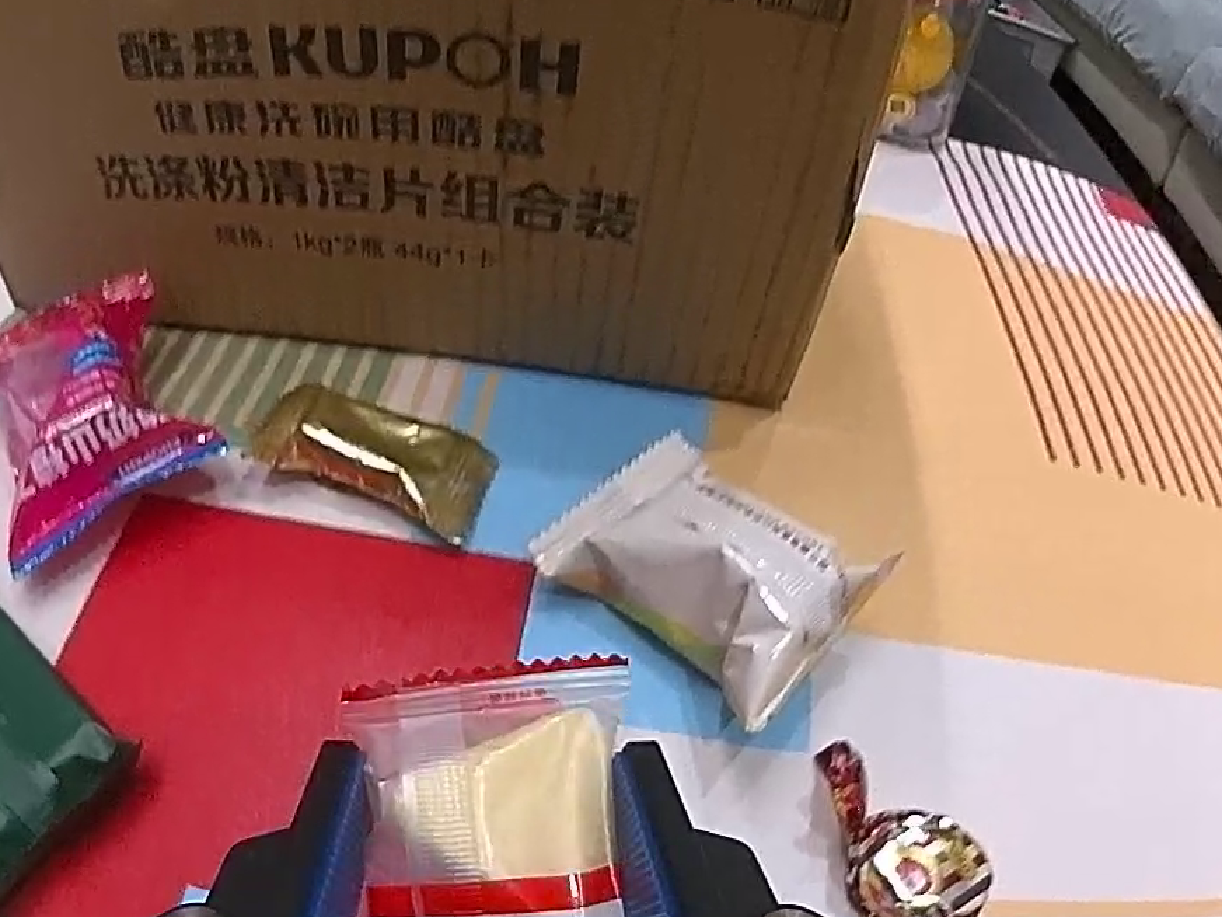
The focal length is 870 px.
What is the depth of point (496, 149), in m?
0.172
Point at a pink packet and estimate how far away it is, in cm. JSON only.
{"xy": [59, 373], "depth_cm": 18.4}
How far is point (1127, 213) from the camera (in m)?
0.320
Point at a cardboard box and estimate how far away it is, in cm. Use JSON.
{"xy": [512, 56], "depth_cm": 15.3}
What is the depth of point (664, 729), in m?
0.166
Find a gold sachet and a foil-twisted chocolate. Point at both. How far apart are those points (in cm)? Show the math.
Gold sachet: at (433, 474), depth ≈ 19.2 cm
Foil-twisted chocolate: at (915, 879), depth ≈ 12.9 cm
Offset in the image plane ≈ 11.4 cm
Depth offset = 19.2 - 12.9 = 6.3 cm
Straight-line distance = √(offset in the image plane² + depth offset²) = √(11.4² + 6.3²) = 13.0 cm
